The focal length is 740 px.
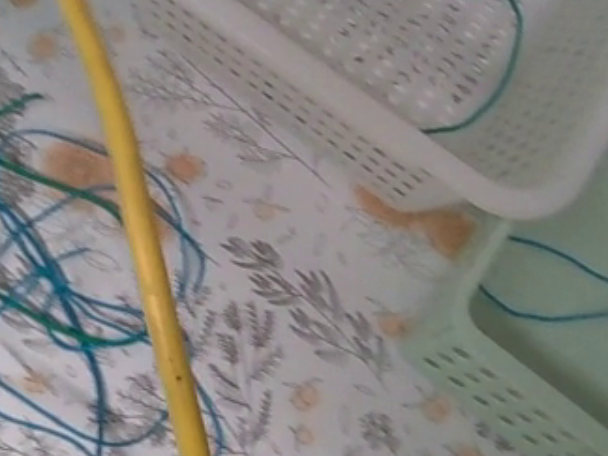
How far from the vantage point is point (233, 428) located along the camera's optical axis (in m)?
0.347

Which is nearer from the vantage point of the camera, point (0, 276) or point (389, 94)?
point (0, 276)

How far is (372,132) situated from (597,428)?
151 millimetres

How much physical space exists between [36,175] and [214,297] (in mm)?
111

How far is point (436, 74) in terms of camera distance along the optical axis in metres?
0.457

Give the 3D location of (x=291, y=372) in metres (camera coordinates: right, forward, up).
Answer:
(-0.007, 0.367, -0.072)

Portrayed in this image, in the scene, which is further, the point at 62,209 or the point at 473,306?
the point at 473,306

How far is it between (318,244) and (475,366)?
0.104 meters

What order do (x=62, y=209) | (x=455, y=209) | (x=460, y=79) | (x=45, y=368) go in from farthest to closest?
(x=460, y=79) > (x=455, y=209) > (x=62, y=209) > (x=45, y=368)

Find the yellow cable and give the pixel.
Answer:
(104, 113)

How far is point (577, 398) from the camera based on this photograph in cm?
40.8

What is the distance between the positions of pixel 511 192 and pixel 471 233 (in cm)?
11.5

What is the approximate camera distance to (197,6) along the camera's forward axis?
304mm

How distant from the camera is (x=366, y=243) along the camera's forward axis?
1.333 feet

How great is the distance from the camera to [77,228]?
0.359 metres

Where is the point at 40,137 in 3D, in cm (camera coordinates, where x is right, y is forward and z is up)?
(-13.8, 37.0, 4.7)

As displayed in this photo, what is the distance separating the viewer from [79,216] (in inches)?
14.24

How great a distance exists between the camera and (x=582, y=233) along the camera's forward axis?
44.8 centimetres
